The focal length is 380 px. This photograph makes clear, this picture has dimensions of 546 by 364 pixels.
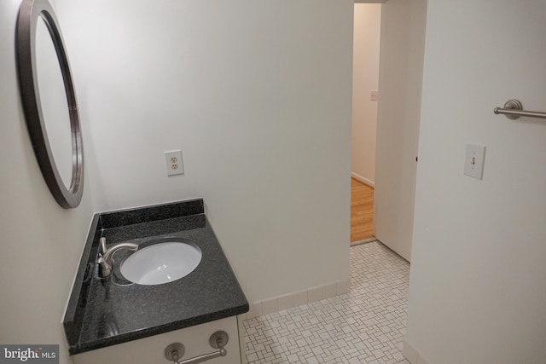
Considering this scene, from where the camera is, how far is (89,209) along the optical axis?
68.2 inches

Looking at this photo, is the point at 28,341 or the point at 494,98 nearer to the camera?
the point at 28,341

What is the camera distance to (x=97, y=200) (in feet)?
6.18

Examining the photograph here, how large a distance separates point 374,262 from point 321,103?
1.46 meters

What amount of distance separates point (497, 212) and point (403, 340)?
1.03 metres

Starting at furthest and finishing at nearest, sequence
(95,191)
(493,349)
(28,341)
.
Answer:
1. (95,191)
2. (493,349)
3. (28,341)

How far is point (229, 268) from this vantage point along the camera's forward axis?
143 centimetres

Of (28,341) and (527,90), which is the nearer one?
(28,341)

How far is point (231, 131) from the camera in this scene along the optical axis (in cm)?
207

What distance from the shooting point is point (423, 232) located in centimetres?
177

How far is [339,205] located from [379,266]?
82 centimetres

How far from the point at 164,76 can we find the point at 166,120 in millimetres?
216

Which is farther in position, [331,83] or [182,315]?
[331,83]

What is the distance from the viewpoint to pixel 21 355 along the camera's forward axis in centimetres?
72

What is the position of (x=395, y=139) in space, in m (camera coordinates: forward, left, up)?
(2.95, -0.95, 0.33)

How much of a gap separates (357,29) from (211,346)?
441cm

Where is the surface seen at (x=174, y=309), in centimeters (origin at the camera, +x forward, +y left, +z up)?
(121, 31, -40)

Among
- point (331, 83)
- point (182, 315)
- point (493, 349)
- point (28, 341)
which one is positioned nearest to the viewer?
point (28, 341)

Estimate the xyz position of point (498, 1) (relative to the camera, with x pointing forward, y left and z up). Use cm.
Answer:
(128, -75, 60)

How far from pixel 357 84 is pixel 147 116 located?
3507 mm

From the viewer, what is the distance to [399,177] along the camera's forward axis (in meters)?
2.95

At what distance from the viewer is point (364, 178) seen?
16.6ft

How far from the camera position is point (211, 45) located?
6.33 feet
